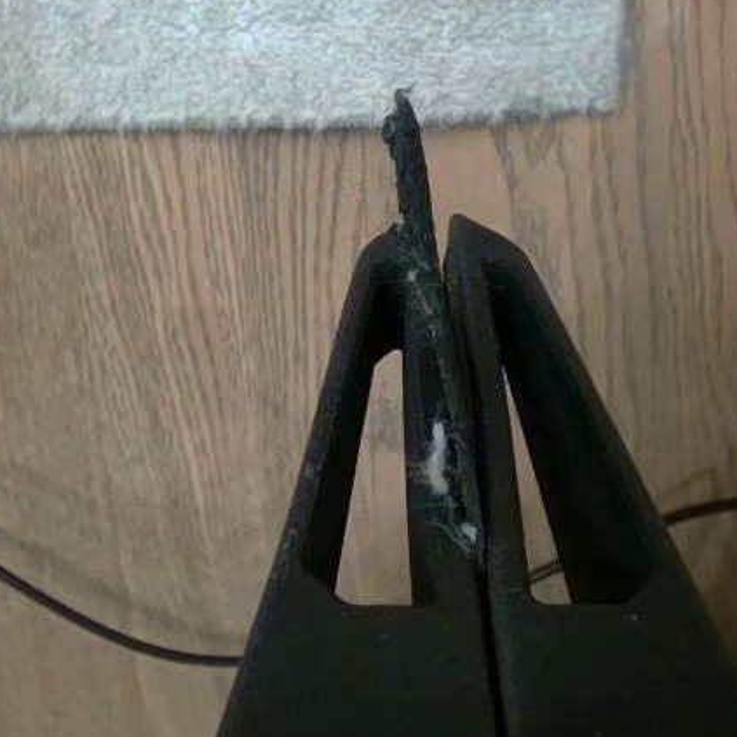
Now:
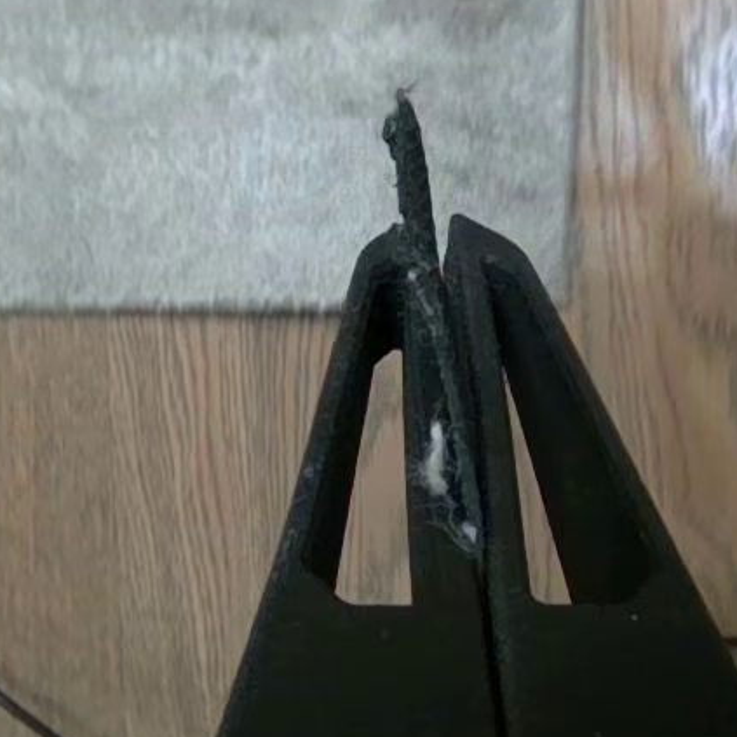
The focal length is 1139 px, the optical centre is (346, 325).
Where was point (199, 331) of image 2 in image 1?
[171, 150]
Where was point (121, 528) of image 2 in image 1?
[98, 373]
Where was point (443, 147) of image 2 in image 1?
out of view
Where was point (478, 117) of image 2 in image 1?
out of view
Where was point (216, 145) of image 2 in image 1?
out of view
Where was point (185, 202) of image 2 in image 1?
out of view
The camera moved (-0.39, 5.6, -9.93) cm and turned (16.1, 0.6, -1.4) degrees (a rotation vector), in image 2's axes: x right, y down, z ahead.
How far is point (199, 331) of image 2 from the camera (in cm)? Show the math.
In image 1: (171, 150)
Lens distortion: small
Without the rotation = (171, 150) rotated by (-16.1, -0.6, 1.4) degrees = (160, 468)
Shift in y = 468 - 331 = 137 px
Pixels from centre = 468 - 325 = 143 px
Depth = (focal length * move down - pixels from centre * move ahead) / shift = (1139 * 5.6 - 143 * (-9.93)) / 137 = (6378.4 - (-1419.99)) / 137 = 7798.39 / 137 = 56.9 cm
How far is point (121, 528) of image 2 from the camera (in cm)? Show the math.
In image 1: (98, 373)
Lens distortion: small
Without the rotation = (98, 373) rotated by (-16.1, -0.6, 1.4) degrees = (67, 700)
Shift in y = 700 - 528 = 172 px
Pixels from centre = 700 - 325 = 375 px
Depth = (focal length * move down - pixels from centre * move ahead) / shift = (1139 * 5.6 - 375 * (-9.93)) / 172 = (6378.4 - (-3723.75)) / 172 = 10102.15 / 172 = 58.7 cm
